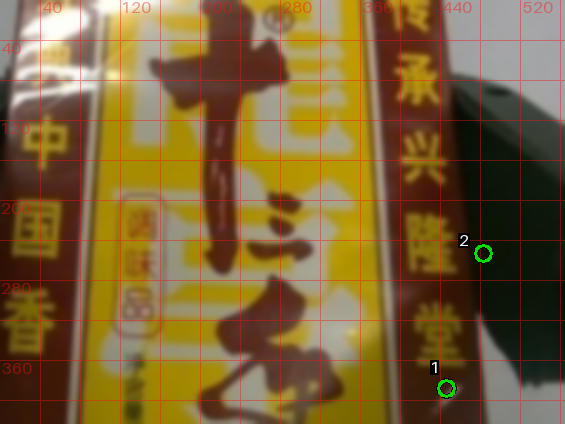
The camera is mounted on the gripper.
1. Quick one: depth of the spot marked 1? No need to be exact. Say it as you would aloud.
Seven centimetres
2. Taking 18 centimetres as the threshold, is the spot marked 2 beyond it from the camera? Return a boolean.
False
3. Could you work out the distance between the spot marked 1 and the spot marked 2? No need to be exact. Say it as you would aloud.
Two centimetres
